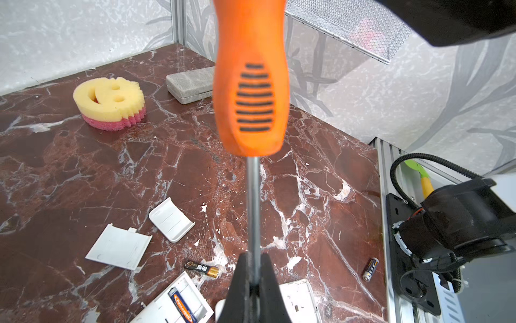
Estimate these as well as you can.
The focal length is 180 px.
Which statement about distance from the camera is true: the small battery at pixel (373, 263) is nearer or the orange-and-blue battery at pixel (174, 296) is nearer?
the orange-and-blue battery is nearer
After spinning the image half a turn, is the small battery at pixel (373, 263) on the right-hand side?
no
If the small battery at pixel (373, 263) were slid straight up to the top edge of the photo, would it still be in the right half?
yes
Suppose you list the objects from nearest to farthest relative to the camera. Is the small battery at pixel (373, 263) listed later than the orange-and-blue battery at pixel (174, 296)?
yes
